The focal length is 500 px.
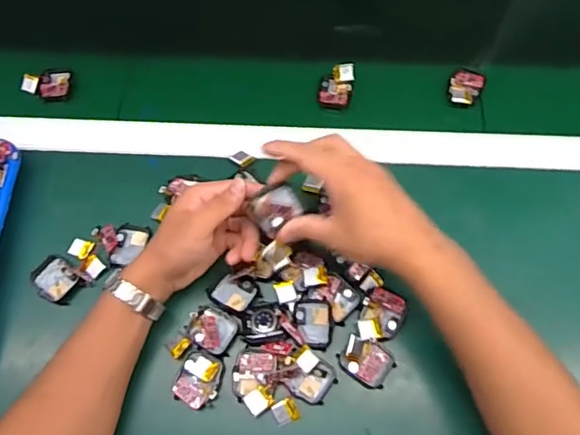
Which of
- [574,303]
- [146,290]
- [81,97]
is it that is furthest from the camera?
[81,97]

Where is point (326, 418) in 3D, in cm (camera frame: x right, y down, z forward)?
(3.2, 17.9, 44.7)

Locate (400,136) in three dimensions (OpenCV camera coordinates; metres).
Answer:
(0.127, -0.092, 0.574)

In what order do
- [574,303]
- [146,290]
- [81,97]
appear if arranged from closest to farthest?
1. [146,290]
2. [574,303]
3. [81,97]

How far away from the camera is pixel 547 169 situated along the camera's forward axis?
1.745 feet

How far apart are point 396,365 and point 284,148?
218 mm

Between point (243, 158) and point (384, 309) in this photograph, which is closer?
point (384, 309)

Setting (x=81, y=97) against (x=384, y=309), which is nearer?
(x=384, y=309)

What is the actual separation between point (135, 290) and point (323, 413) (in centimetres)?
19.9

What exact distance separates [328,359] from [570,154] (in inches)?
13.29

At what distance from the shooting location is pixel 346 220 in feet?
1.28

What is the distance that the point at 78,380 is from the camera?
1.295 feet

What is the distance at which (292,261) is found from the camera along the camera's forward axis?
0.49 m

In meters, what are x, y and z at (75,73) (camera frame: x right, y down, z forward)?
(-0.250, -0.168, 0.586)

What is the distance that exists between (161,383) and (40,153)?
27.1 cm

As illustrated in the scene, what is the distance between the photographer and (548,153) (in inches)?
21.26

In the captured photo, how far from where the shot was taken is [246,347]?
0.46m

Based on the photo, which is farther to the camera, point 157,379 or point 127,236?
point 127,236

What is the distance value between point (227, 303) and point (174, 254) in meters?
0.08

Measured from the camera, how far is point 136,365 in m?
0.45

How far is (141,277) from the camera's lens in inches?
17.09

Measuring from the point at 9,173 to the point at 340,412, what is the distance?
1.316 feet

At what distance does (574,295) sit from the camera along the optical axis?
493mm
